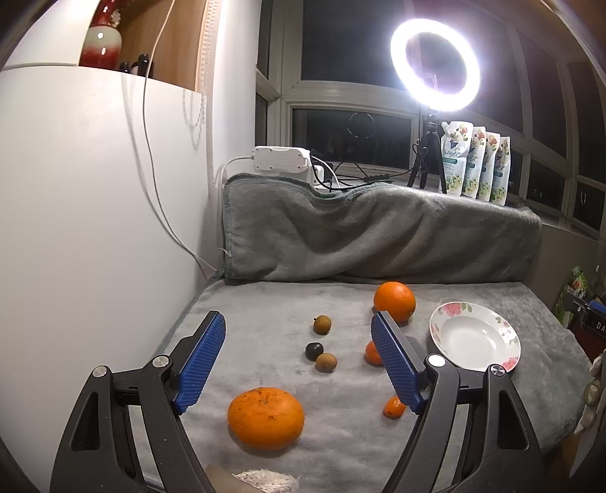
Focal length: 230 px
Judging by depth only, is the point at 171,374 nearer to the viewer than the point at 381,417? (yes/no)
Yes.
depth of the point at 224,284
471 mm.
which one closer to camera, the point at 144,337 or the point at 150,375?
The point at 150,375.
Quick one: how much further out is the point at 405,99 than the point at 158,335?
601 mm.
